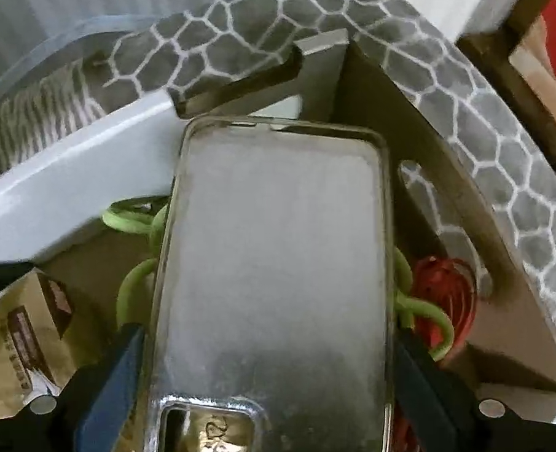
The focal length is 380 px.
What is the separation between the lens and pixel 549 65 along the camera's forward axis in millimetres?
390

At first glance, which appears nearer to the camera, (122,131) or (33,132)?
(122,131)

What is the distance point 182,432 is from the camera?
8.7 cm

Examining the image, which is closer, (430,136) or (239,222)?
(239,222)

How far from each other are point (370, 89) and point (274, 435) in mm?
128

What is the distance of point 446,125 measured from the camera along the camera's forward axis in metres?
0.19

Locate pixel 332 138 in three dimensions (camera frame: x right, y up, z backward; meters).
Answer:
(0.017, 0.028, -0.118)

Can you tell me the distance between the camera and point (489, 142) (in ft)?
0.61

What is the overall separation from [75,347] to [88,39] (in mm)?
422

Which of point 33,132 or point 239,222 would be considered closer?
point 239,222

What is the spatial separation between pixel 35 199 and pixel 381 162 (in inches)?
4.52

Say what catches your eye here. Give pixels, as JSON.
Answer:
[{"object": "clear plastic phone case", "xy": [271, 312]}]

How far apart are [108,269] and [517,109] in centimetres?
53.7

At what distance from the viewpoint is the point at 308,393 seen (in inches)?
3.60

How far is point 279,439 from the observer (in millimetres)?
87

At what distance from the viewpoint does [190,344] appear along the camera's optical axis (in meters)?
0.10

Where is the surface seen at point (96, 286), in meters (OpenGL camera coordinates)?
(-0.080, -0.027, -0.153)

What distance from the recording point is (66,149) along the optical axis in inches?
3.92
